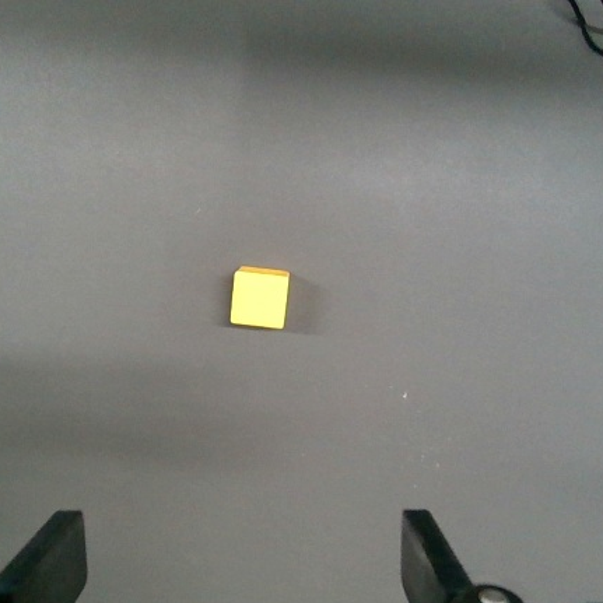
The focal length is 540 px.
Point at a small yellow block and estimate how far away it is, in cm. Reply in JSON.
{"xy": [259, 287], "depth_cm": 50.5}
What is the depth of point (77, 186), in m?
0.540
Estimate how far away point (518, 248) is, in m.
0.534
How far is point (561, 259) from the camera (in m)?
0.535
